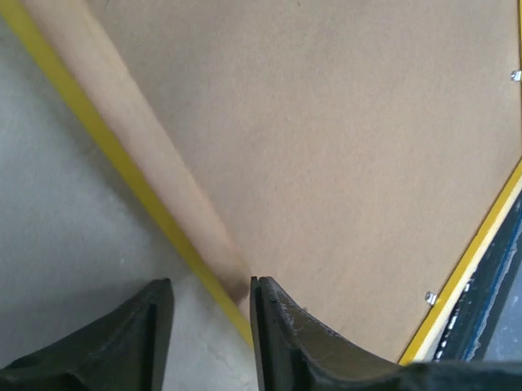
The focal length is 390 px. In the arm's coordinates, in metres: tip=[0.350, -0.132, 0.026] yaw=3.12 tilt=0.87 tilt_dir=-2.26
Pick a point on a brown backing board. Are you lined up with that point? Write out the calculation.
Brown backing board: pixel (335, 106)
Spot straight below the gripper: (198, 279)
Gap right in the picture: about 0.076 m
Gap up in the picture: about 0.072 m
Picture right, in the arm's axes = (cos(yaw), sin(yaw)) = (cos(3.12), sin(3.12)) = (-1.000, 0.022)
Picture up, in the arm's axes = (-sin(yaw), cos(yaw)) = (-0.022, -1.000)
Move = gap right * picture right + gap up * picture up = 0.076 * (-1.000, 0.022) + 0.072 * (-0.022, -1.000) = (-0.078, -0.070) m
Goal = tip + move = (0.350, -0.132) + (-0.078, -0.070) = (0.272, -0.202) m
Length of the move = sqrt((-0.078)^2 + (-0.070)^2) = 0.105 m
Lined up (within 0.02 m)? 0.105 >= 0.02, so no
